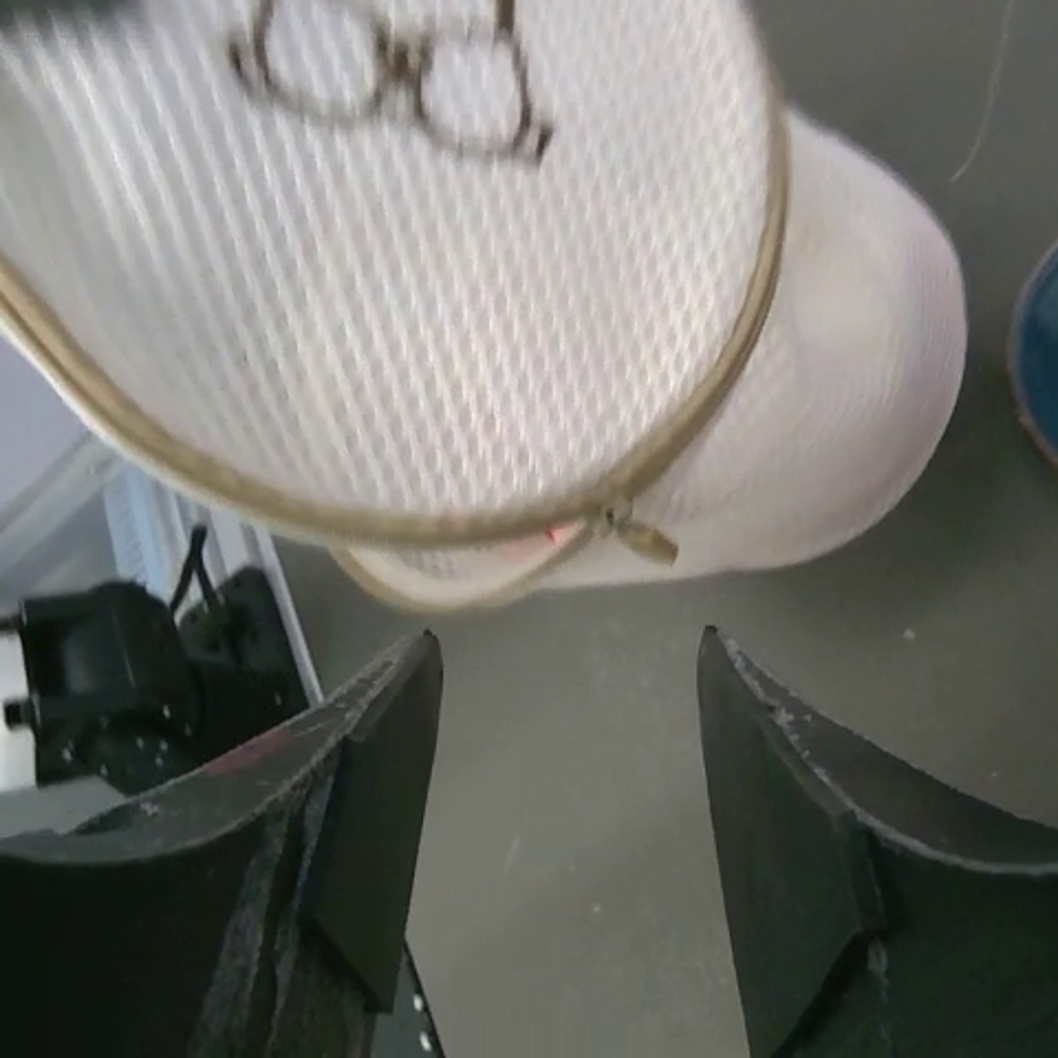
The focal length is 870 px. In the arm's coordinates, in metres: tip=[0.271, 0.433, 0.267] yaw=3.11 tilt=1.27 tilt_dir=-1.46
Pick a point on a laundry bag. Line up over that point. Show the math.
Laundry bag: pixel (494, 296)
Going straight down, the gripper lands at: (827, 779)
Error right in the image ≈ -0.003 m
Error up in the image ≈ 0.057 m
Image right, in the arm's axes = (cos(yaw), sin(yaw)) = (cos(3.11), sin(3.11)) = (-1.000, 0.032)
Image up, in the arm's axes = (-sin(yaw), cos(yaw)) = (-0.032, -1.000)
Move = error right × image right + error up × image up = -0.003 × (-1.000, 0.032) + 0.057 × (-0.032, -1.000) = (0.001, -0.057) m
New position = tip + move = (0.271, 0.433) + (0.001, -0.057) = (0.272, 0.376) m
Length of the move = √(0.001² + (-0.057)²) = 0.057 m
Already lined up (within 0.02 m)? 0.057 ≥ 0.02, so no
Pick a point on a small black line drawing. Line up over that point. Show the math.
Small black line drawing: pixel (406, 56)
Going straight down, the gripper lands at: (827, 779)
Error right in the image ≈ -0.007 m
Error up in the image ≈ 0.090 m
Image right, in the arm's axes = (cos(yaw), sin(yaw)) = (cos(3.11), sin(3.11)) = (-1.000, 0.032)
Image up, in the arm's axes = (-sin(yaw), cos(yaw)) = (-0.032, -1.000)
Move = error right × image right + error up × image up = -0.007 × (-1.000, 0.032) + 0.090 × (-0.032, -1.000) = (0.004, -0.090) m
New position = tip + move = (0.271, 0.433) + (0.004, -0.090) = (0.275, 0.343) m
Length of the move = √(0.004² + (-0.090)²) = 0.090 m
Already lined up (within 0.02 m)? 0.090 ≥ 0.02, so no
